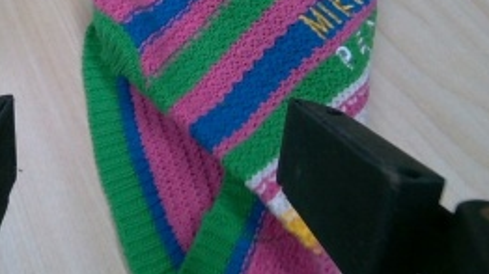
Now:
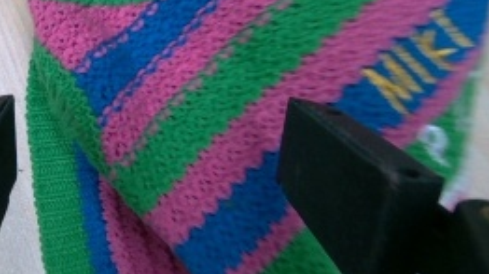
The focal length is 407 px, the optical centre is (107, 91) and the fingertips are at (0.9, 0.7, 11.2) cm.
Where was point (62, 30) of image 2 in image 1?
[113, 0]
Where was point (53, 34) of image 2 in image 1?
[107, 2]
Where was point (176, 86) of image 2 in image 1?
[185, 36]
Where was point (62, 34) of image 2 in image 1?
[114, 2]
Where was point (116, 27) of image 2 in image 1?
[145, 2]
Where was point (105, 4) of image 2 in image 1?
out of view
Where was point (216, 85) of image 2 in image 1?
[211, 35]
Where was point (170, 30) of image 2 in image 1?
[180, 3]
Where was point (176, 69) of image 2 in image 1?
[184, 27]
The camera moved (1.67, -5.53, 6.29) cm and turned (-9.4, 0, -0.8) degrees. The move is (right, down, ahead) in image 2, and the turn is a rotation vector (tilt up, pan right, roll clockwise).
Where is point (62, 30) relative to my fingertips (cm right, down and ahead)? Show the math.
Same point in image 1: (113, 0)
Lens distortion: small
With the camera's turn undone = (113, 0) rotated by (9.4, 0, 0.8) degrees = (115, -73)
Disparity in y = -73 - 30 = -103 px
Pixels from centre = -73 - 91 = -164 px
Depth = (focal length · move down - pixels from centre · move ahead) / disparity = (407 · (-5.53) - (-164) · 6.29) / (-103) = (-2250.71 - (-1031.56)) / (-103) = -1219.15 / (-103) = 11.8 cm
Right of the camera = (x - centre x) · depth / focal length = (62 - 107) · 11.8 / 407 = -1.3 cm
Down from the camera = (y - centre y) · depth / focal length = (30 - 91) · 11.8 / 407 = -1.8 cm
From the fingertips = (right, down, depth) - fingertips = (-1.3, -1.8, 11.8) - (0.9, 0.7, 11.2) = (-2.2, -2.5, 0.6) cm
Would the fingertips close on that exact spot? no
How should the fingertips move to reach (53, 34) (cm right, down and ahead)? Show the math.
Same point in image 1: (107, 2)
Lens distortion: small
With the camera's turn undone = (107, 2) rotated by (9.4, 0, 0.8) degrees = (109, -71)
Disparity in y = -71 - 34 = -105 px
Pixels from centre = -71 - 91 = -162 px
Depth = (focal length · move down - pixels from centre · move ahead) / disparity = (407 · (-5.53) - (-162) · 6.29) / (-105) = (-2250.71 - (-1018.98)) / (-105) = -1231.73 / (-105) = 11.7 cm
Right of the camera = (x - centre x) · depth / focal length = (53 - 107) · 11.7 / 407 = -1.6 cm
Down from the camera = (y - centre y) · depth / focal length = (34 - 91) · 11.7 / 407 = -1.6 cm
From the fingertips = (right, down, depth) - fingertips = (-1.6, -1.6, 11.7) - (0.9, 0.7, 11.2) = (-2.5, -2.3, 0.5) cm
Would the fingertips close on that exact spot? no
